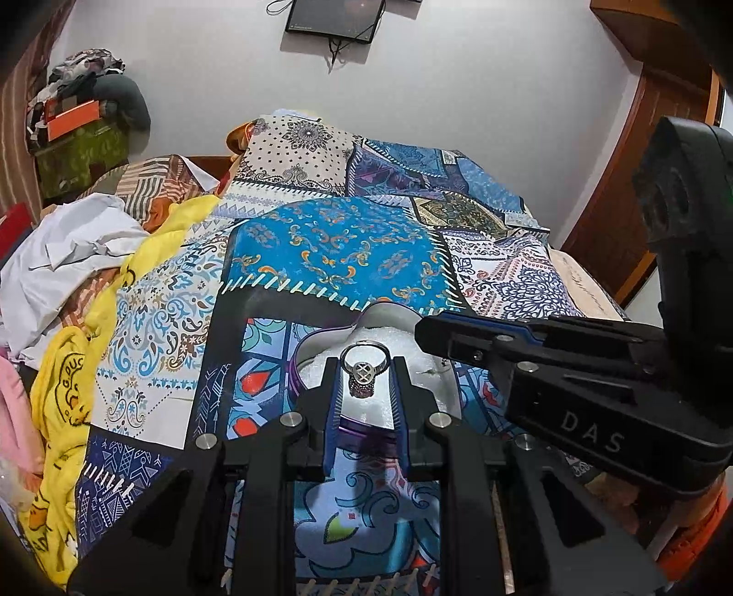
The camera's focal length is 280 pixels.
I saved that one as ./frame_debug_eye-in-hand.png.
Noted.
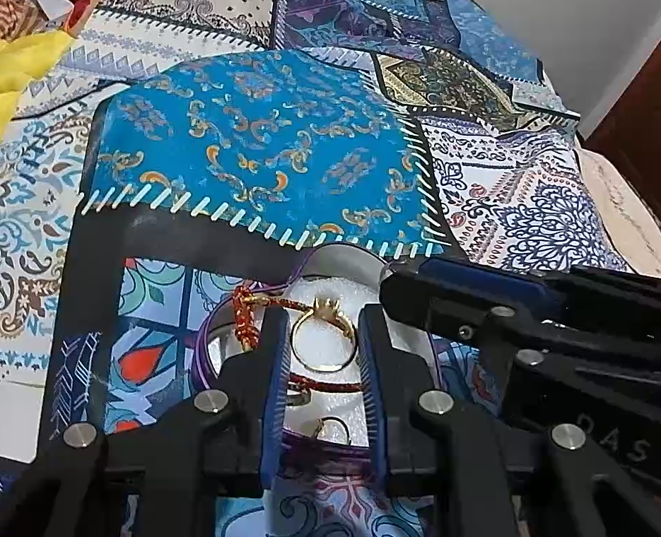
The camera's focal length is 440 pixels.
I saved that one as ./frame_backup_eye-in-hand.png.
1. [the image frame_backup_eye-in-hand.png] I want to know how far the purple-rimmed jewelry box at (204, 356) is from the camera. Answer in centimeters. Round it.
14 centimetres.
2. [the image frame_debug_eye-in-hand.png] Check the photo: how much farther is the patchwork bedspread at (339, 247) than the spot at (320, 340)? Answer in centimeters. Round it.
11 centimetres.
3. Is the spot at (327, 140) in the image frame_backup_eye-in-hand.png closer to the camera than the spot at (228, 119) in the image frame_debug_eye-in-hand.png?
Yes.
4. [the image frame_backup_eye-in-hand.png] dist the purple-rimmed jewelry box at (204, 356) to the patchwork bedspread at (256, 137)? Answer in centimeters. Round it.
16 centimetres.
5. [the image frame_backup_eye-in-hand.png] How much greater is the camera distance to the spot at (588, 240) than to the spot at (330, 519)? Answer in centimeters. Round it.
11 centimetres.
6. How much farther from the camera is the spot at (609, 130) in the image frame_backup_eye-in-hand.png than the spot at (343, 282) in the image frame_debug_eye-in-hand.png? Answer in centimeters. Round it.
163 centimetres.
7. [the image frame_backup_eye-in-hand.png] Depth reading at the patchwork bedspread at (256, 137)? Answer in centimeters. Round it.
26 centimetres.
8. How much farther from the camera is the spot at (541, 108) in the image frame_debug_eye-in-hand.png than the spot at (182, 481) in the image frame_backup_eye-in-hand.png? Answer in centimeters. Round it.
113 centimetres.
